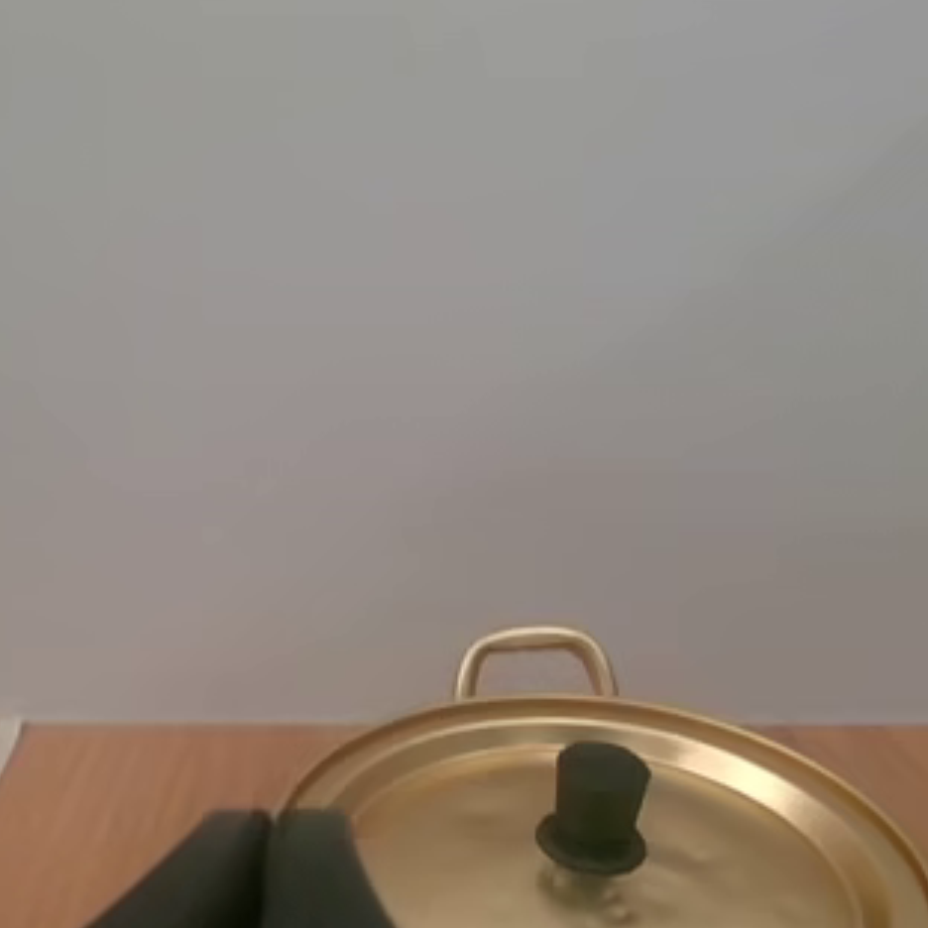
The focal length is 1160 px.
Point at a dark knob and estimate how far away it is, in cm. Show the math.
Position in the image: (587, 837)
Edge pixels: (592, 873), (597, 742)
Apparent size = √((597 - 592)² + (873 - 742)²) = 131 px
Real size ≈ 3.2 cm
Distance from the camera = focal length × real size / apparent size = 1160 × 3.2 / 131 = 28.3 cm
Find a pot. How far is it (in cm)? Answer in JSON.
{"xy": [646, 896], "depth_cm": 28.0}
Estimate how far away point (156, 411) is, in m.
0.455
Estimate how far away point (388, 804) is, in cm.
32.6
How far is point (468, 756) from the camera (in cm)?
35.4
